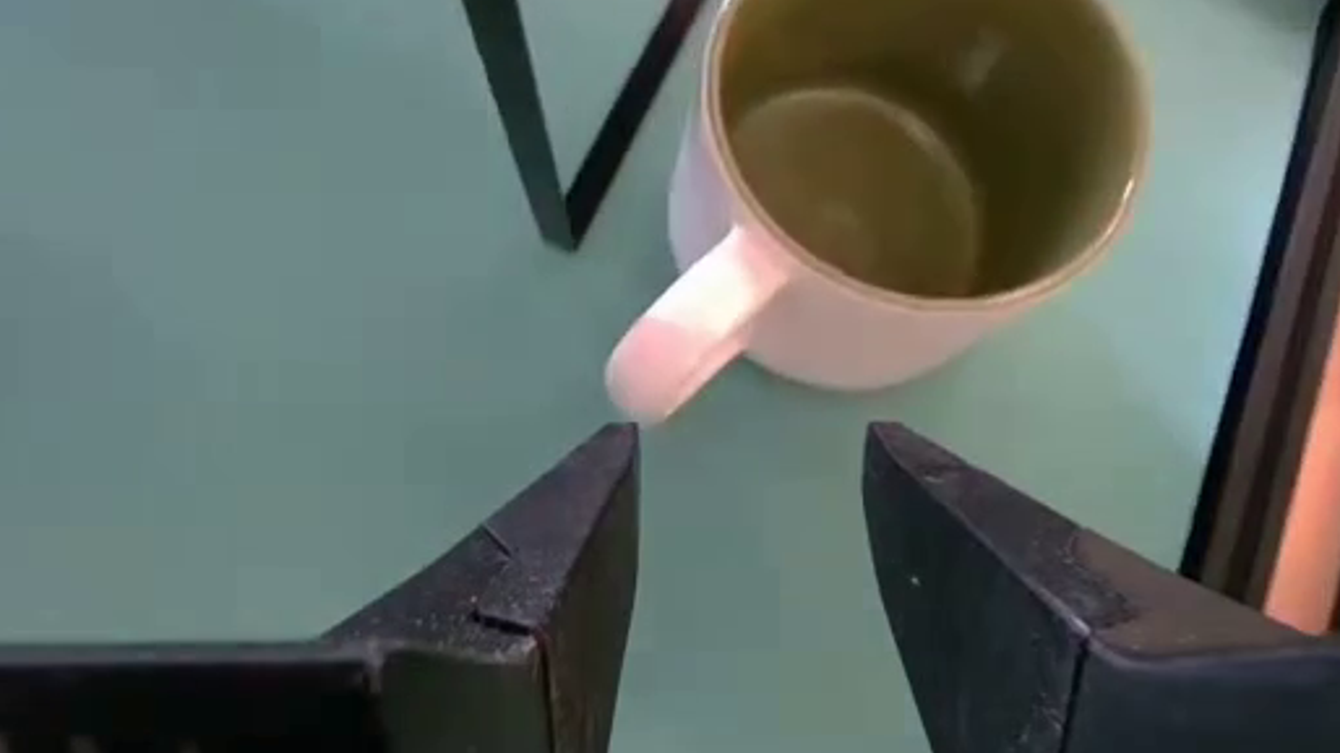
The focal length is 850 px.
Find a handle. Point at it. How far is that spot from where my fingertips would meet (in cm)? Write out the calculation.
Where the fingertips would meet: pixel (778, 475), depth ≈ 10.9 cm
Handle: pixel (686, 337), depth ≈ 17.3 cm
Ahead = object depth − fingertip depth = 17.3 − 10.9 = 6.4 cm
Right of the fingertips ≈ -1.2 cm
Down from the fingertips ≈ -1.7 cm
Straight-line distance = √(ahead² + right² + down²) = √(6.4² + (-1.2)² + (-1.7)²) = 6.7 cm
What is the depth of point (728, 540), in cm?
24.4
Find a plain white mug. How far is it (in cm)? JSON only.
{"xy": [767, 300], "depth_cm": 18.2}
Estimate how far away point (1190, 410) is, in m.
0.262
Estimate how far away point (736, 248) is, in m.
0.177
